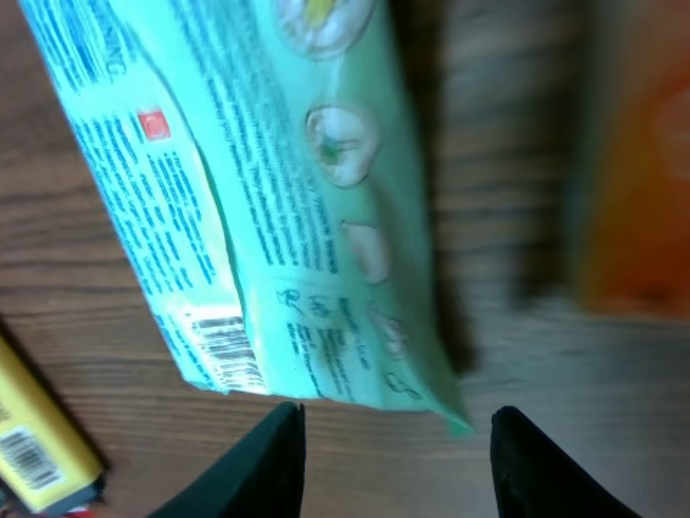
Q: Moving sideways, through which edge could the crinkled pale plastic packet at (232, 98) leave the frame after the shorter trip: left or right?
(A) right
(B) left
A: (B)
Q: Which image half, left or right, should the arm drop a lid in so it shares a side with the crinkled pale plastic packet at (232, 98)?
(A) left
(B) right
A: (A)
